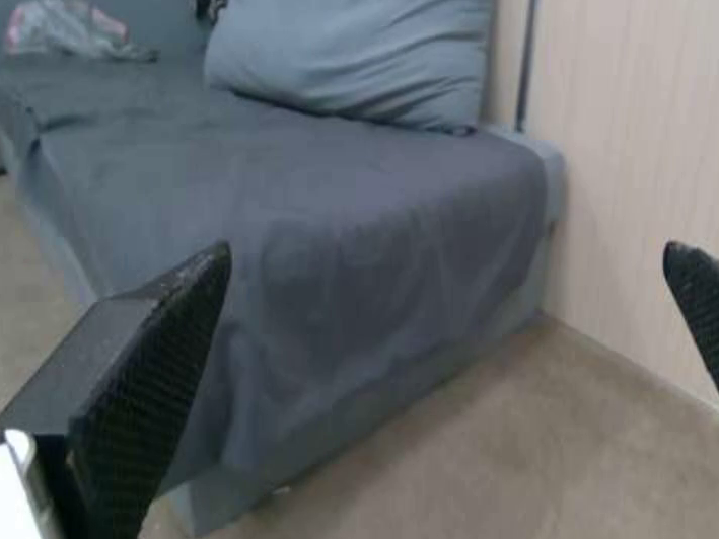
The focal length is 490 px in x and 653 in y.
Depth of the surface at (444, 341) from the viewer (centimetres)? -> I'd estimate 77.3 cm.
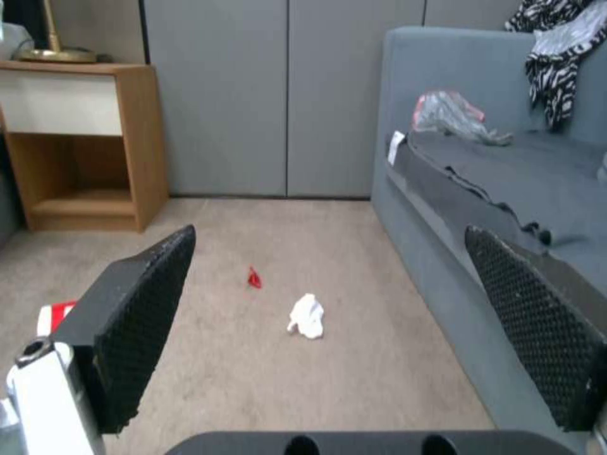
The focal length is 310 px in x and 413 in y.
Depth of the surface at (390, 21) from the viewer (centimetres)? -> I'd estimate 118.0 cm.
